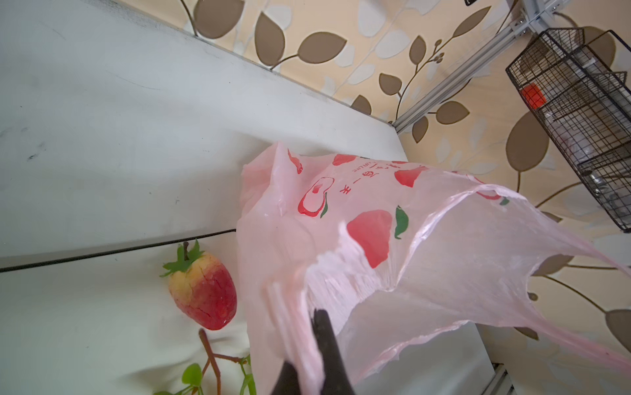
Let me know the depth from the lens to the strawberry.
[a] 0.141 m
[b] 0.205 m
[b]
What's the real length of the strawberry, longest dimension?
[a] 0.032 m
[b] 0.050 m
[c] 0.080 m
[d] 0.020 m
[c]
